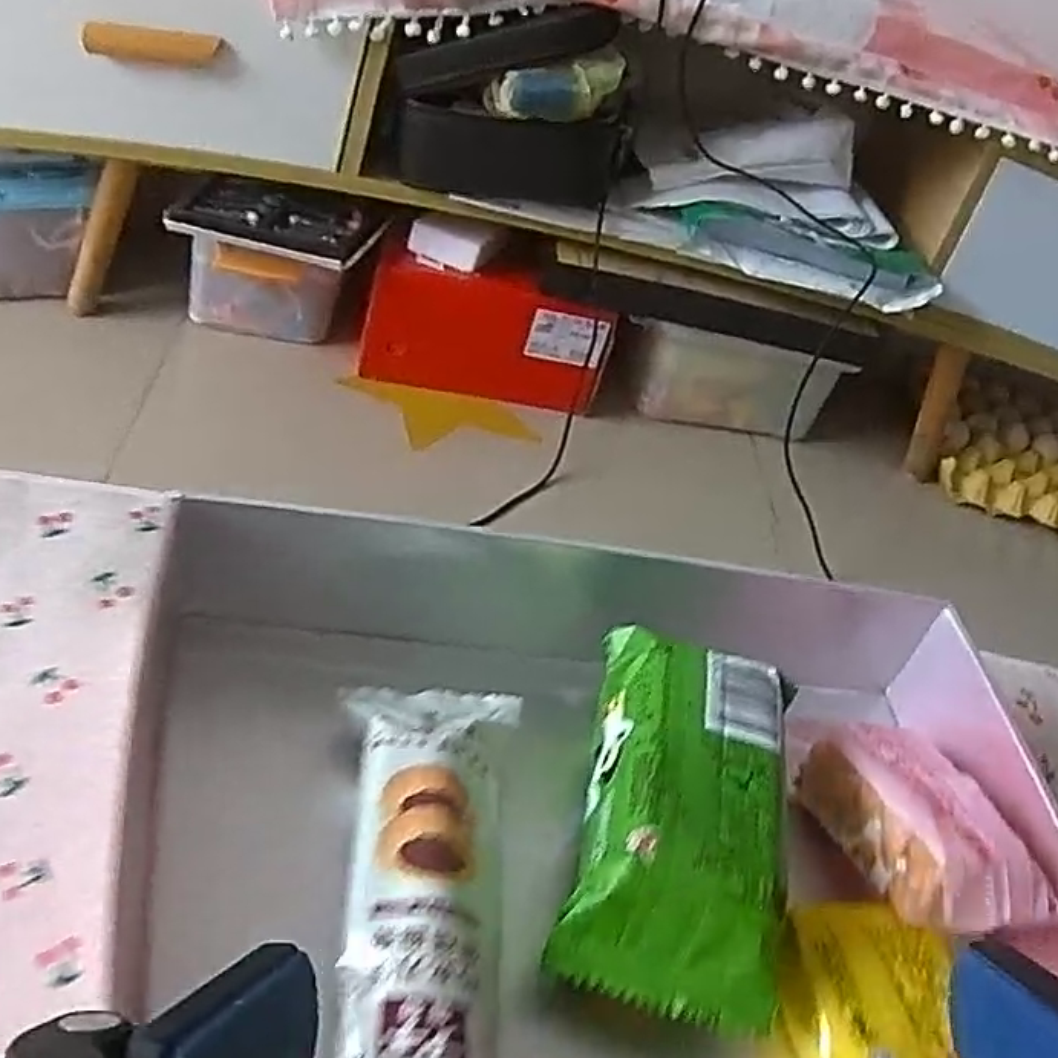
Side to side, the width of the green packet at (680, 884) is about 4.9 centimetres.
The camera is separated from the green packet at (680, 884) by 26.1 centimetres.
